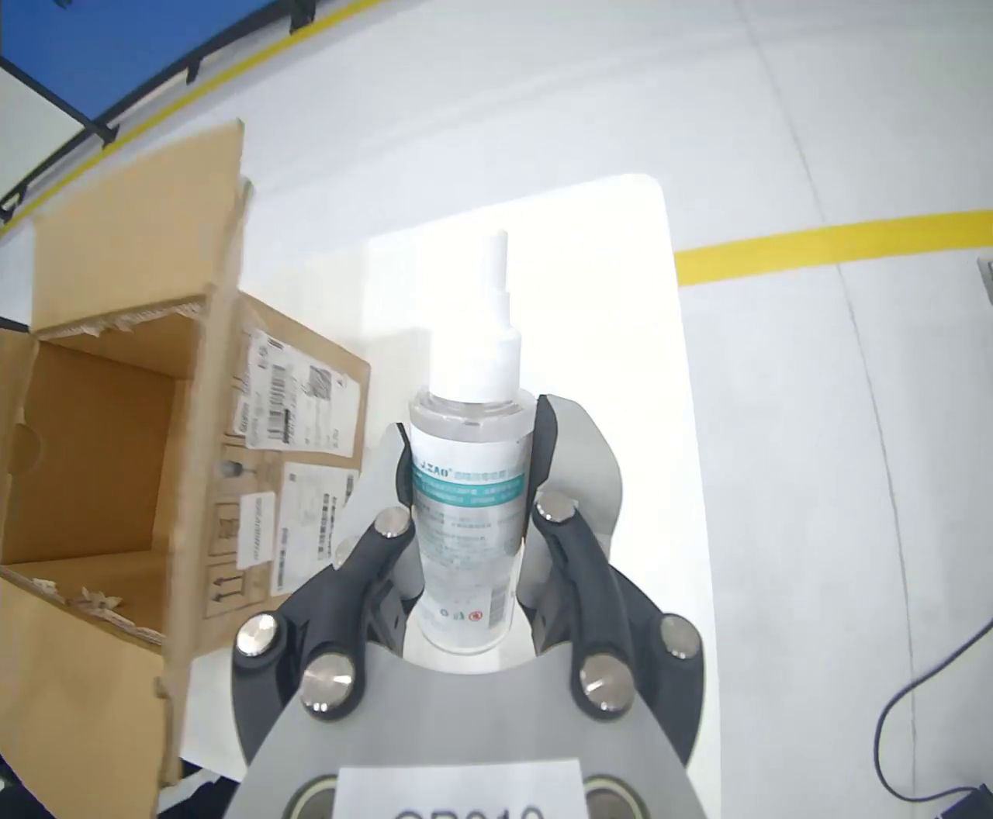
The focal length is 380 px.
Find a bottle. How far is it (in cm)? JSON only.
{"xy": [474, 416], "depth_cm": 9.5}
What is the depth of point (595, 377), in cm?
32.1
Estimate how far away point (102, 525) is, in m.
0.416
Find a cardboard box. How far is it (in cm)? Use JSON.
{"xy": [164, 405], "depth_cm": 49.2}
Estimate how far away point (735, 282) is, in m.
0.818
